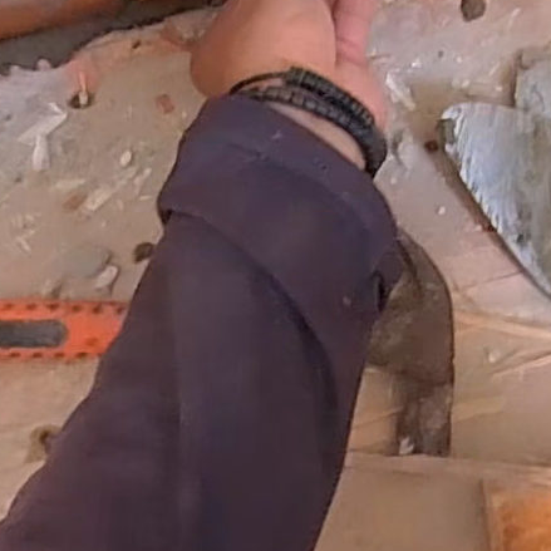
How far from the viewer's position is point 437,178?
1.416ft

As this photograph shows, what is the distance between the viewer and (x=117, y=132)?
0.428 m

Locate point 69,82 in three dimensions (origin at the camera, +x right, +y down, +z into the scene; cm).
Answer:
(-10.7, -10.1, 42.2)

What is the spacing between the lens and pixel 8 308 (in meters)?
0.415

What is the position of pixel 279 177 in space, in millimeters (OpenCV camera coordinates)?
(1, -32, 267)

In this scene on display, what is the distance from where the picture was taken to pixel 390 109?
425 mm

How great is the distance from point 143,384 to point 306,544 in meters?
0.070

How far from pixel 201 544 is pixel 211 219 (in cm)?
9.5

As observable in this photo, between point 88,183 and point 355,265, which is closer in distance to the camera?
point 355,265

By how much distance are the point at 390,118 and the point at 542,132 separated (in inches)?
3.11

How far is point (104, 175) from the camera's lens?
1.418ft

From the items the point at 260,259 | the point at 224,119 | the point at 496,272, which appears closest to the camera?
the point at 260,259

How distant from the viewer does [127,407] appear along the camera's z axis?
0.798ft

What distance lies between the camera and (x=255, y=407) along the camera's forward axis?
0.244 m

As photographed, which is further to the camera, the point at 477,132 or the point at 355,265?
the point at 477,132

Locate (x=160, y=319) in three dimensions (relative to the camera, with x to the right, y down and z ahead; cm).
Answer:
(-3.5, 1.3, 25.4)

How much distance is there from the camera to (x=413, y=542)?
0.450m

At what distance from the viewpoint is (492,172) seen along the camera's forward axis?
404 millimetres

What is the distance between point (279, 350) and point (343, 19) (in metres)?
0.177

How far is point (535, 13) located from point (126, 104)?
0.732ft

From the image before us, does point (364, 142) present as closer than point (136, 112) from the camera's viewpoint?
Yes

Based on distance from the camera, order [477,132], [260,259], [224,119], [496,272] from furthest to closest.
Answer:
[496,272]
[477,132]
[224,119]
[260,259]

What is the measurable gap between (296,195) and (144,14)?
19.7 centimetres
